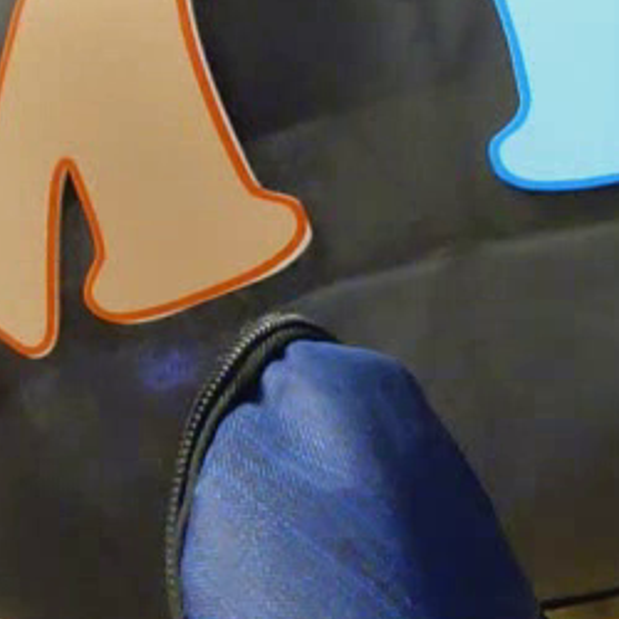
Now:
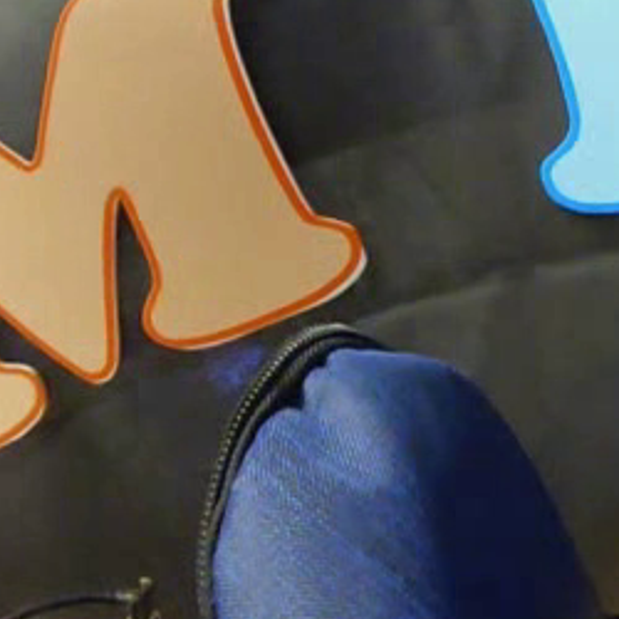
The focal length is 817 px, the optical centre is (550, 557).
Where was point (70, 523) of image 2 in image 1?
[4, 503]
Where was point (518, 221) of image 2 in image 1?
[465, 198]
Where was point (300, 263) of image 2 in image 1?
[246, 237]
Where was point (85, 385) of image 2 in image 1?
[22, 358]
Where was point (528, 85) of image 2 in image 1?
[480, 66]
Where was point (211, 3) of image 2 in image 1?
out of view
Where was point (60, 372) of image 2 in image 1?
out of view
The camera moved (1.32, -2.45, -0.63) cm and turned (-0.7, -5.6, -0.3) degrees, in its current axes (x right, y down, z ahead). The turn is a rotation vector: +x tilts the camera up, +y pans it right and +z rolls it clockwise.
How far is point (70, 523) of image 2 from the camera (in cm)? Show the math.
Same point in image 1: (4, 503)
Lens distortion: too large to triangulate
Estimated depth ≈ 58.3 cm
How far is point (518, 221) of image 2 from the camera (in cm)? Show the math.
Same point in image 1: (465, 198)
Lens distortion: too large to triangulate
Estimated depth ≈ 49.4 cm
